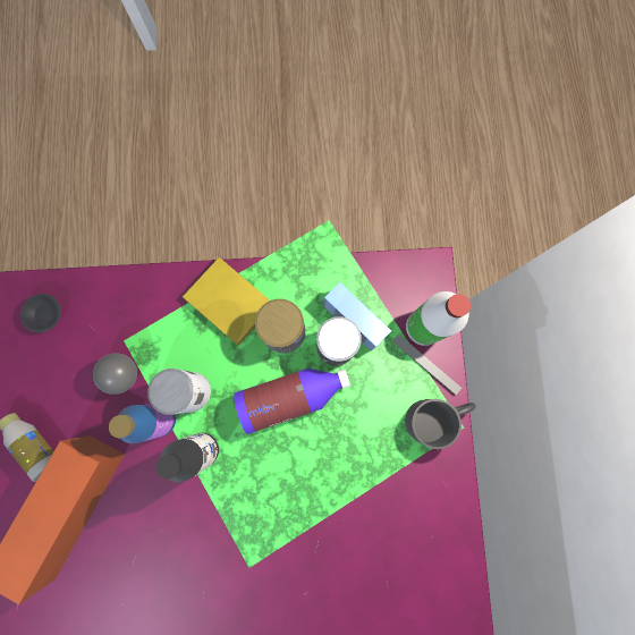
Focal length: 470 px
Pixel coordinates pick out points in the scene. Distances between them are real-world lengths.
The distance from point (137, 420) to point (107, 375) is 12 cm.
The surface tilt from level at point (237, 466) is 0°.
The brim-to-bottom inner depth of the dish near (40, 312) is 2 cm.
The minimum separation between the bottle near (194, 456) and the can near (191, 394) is 4 cm.
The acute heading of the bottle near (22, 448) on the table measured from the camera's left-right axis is 48°.
